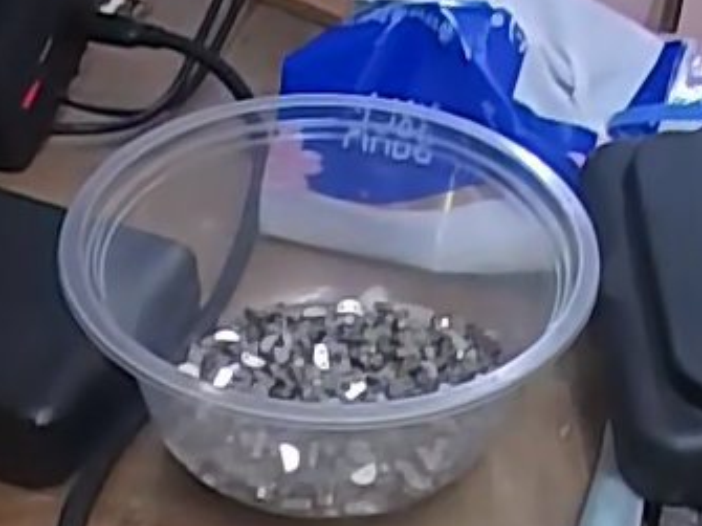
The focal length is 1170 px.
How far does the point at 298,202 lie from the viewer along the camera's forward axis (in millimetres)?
335

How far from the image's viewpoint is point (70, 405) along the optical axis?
0.875 ft

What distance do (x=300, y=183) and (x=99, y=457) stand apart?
0.098 m

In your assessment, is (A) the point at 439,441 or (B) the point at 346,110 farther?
(B) the point at 346,110

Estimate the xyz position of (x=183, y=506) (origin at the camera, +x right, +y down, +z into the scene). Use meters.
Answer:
(-0.038, 0.055, 0.271)

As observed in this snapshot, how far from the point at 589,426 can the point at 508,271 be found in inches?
2.11

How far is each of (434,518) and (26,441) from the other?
0.093 m

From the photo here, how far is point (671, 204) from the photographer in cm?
28.6

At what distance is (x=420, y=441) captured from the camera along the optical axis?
10.21 inches

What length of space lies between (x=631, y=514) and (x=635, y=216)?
0.075 meters

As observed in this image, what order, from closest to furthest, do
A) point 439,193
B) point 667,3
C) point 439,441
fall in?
1. point 439,441
2. point 439,193
3. point 667,3

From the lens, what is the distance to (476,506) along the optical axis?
0.894ft

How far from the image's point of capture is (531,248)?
32.3 cm

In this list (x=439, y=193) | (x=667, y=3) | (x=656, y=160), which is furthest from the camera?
(x=667, y=3)

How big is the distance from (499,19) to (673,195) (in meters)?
0.068

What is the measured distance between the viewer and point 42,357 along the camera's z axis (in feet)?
0.878

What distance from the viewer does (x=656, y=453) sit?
0.839 ft

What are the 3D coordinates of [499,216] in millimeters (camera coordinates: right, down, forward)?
(42, -13, 326)

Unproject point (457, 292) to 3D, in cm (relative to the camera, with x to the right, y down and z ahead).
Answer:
(3.0, 0.8, 33.2)

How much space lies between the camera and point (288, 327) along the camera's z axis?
305 mm

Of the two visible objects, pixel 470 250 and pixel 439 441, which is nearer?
pixel 439 441

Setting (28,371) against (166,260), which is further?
(166,260)

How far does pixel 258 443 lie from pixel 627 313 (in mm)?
89
